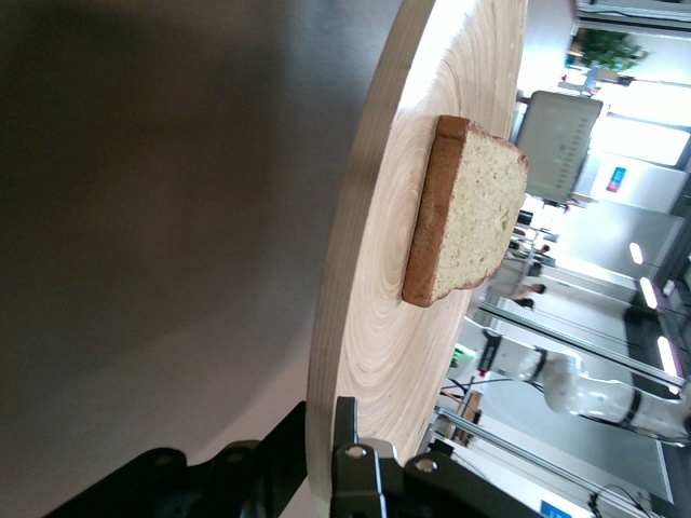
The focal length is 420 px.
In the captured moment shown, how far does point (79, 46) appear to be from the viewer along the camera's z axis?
13.8cm

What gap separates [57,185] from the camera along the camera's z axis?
5.77 inches

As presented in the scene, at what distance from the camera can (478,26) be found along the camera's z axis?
0.598 ft

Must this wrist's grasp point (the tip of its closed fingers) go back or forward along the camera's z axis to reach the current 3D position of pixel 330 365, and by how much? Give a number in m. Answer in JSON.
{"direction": "back", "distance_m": 0.048}

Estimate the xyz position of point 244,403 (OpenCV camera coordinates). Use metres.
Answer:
(-0.079, 0.106, 0.317)

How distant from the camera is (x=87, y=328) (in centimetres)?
17.7

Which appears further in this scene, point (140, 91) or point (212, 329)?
point (212, 329)

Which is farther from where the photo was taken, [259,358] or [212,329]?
[259,358]

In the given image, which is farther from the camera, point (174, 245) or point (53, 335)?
point (174, 245)

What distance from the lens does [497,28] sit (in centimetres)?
20.2

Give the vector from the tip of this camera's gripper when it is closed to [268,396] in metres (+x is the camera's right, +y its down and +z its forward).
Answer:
(-0.057, 0.049, 0.185)

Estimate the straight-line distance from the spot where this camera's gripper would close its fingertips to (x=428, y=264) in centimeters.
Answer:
8.1

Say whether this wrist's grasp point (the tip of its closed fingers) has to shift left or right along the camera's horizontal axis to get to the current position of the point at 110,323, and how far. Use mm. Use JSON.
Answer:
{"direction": "left", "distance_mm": 96}

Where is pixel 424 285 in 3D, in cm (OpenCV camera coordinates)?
(3.5, 1.0, 19.3)

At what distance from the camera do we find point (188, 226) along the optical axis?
0.207 meters

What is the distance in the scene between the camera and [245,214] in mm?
244

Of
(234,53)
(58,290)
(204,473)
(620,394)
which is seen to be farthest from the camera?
(620,394)

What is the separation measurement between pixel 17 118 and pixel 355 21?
21.5cm

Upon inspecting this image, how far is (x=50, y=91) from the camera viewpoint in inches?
5.32

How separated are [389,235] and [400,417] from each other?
0.153 metres

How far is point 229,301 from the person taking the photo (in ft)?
0.847

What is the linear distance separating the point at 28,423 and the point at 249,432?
7.63 inches

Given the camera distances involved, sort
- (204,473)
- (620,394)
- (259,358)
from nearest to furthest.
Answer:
(204,473) < (259,358) < (620,394)

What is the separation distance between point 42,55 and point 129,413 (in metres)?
0.167

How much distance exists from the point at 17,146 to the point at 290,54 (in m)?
0.146

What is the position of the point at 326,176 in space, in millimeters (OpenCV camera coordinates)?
(-17, -65, 312)

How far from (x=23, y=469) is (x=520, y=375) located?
1.188 meters
